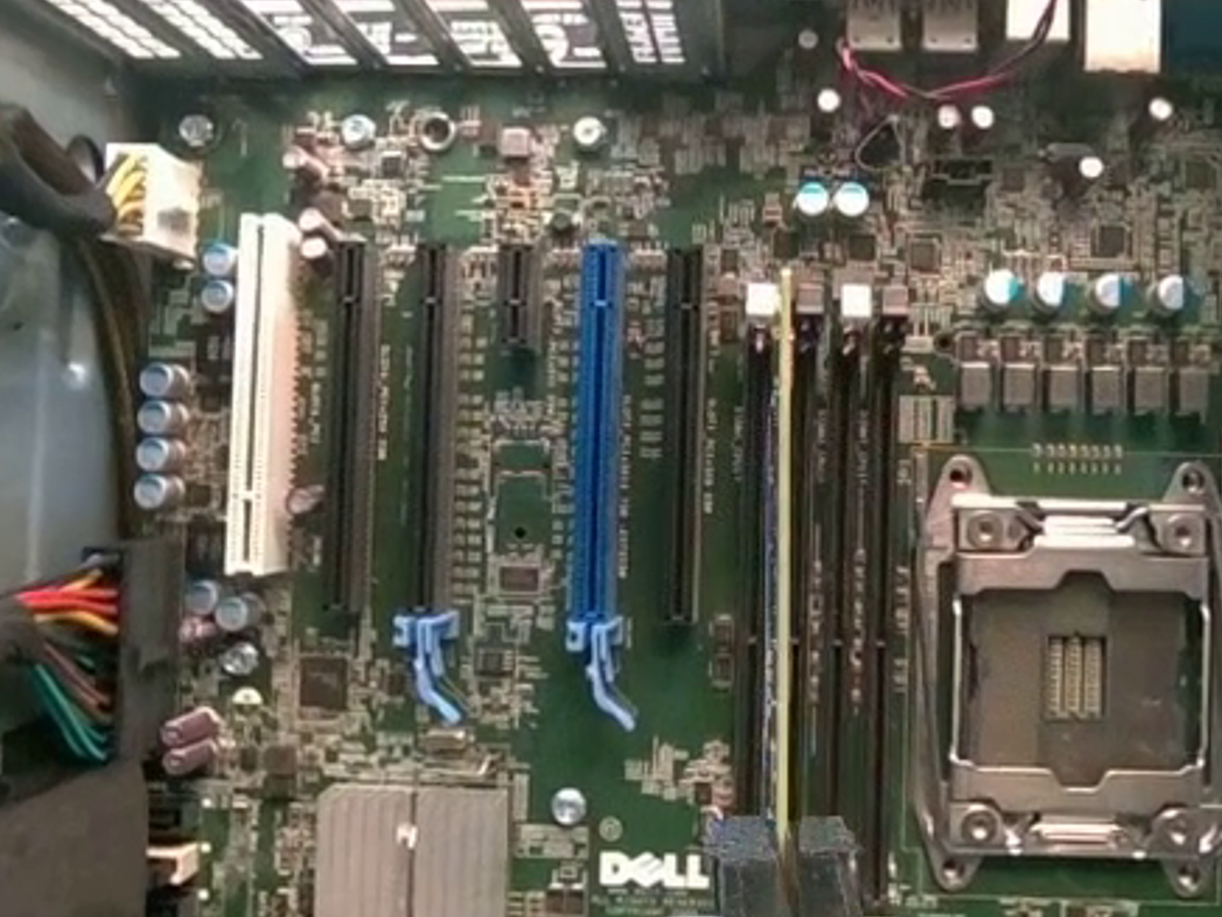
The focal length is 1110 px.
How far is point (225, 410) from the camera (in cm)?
27.7
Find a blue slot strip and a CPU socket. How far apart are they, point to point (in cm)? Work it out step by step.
Blue slot strip: at (598, 629), depth ~ 25.8 cm
CPU socket: at (1077, 691), depth ~ 26.6 cm
Offset in the image plane ~ 11.6 cm
Depth offset = 26.6 - 25.8 = 0.8 cm
Total distance = sqrt(offset in the image plane**2 + depth offset**2) = sqrt(11.6**2 + 0.8**2) = 11.6 cm
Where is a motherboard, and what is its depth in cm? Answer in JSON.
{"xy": [903, 349], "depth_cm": 26.7}
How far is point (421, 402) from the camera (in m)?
0.27
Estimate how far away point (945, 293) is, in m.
0.27
